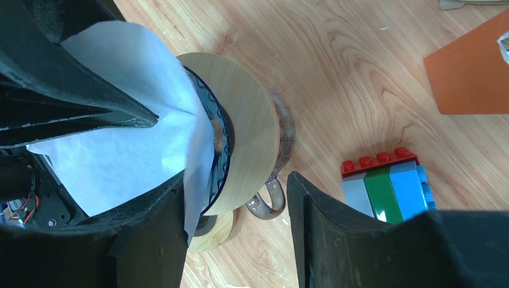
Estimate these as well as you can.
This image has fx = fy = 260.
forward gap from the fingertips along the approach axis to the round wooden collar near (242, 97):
5.4 cm
